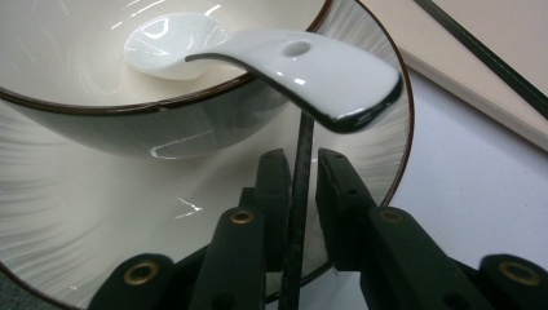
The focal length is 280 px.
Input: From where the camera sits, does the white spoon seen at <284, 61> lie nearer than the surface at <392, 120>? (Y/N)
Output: Y
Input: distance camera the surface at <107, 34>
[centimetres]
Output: Approximately 12.3 centimetres.
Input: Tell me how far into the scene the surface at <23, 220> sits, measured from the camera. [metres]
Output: Looks like 0.105 metres.
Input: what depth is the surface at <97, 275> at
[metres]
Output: I'd say 0.103 metres.
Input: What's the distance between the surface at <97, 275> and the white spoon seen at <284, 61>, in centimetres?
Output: 10.4 centimetres
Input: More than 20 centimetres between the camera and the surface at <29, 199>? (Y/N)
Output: N
